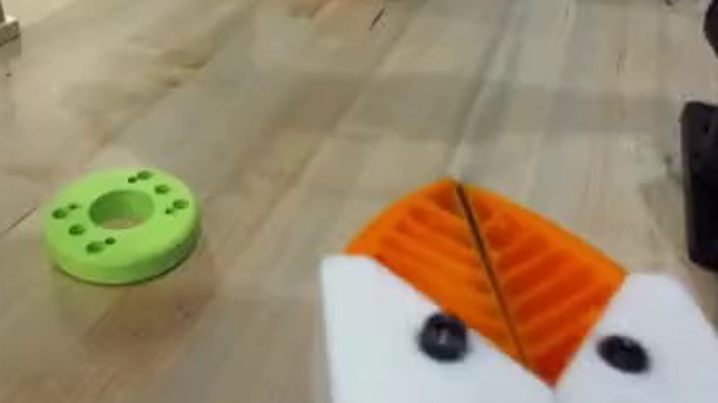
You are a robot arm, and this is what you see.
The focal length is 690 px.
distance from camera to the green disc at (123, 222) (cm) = 41
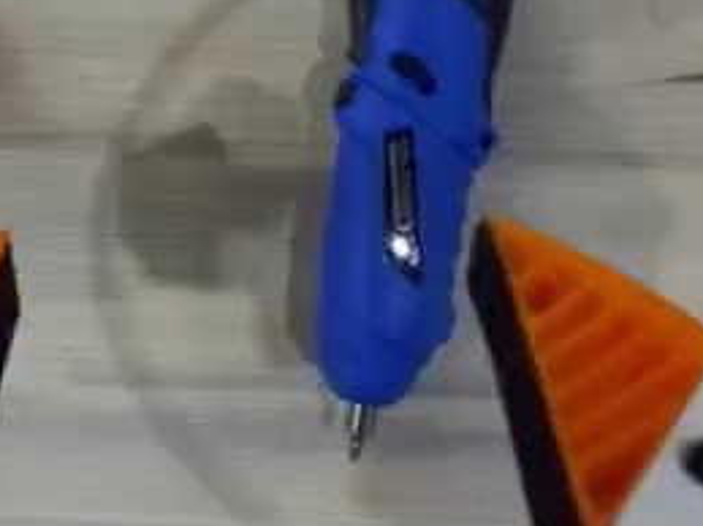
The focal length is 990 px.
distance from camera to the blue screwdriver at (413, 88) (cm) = 32
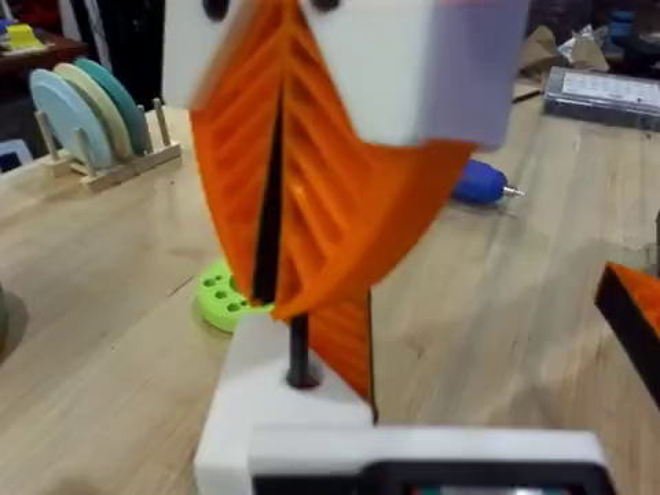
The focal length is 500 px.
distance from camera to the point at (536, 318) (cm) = 40
